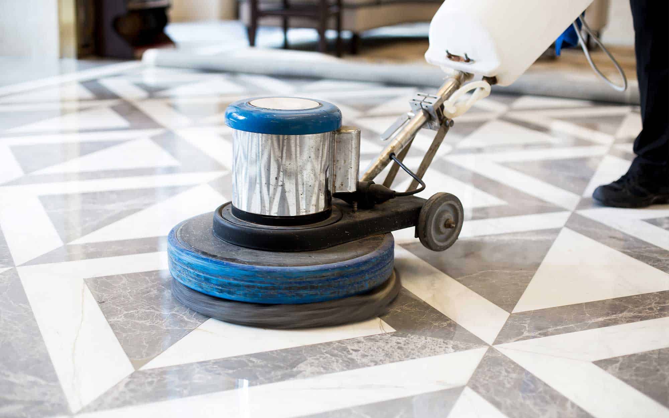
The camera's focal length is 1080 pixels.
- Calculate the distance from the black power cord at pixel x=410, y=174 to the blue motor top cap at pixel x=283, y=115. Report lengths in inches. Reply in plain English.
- A straight line from the black power cord at pixel x=410, y=174 to the blue motor top cap at pixel x=283, y=115 would be 13.4 in long.
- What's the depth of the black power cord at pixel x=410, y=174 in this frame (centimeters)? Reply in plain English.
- The depth of the black power cord at pixel x=410, y=174 is 220.4 cm.
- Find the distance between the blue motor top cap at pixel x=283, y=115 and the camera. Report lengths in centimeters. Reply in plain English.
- The blue motor top cap at pixel x=283, y=115 is at a depth of 199.7 cm.
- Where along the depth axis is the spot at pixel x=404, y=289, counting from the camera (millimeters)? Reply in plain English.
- Seen from the camera, the spot at pixel x=404, y=289 lies at a depth of 2232 mm.
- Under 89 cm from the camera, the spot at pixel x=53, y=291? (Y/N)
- N.
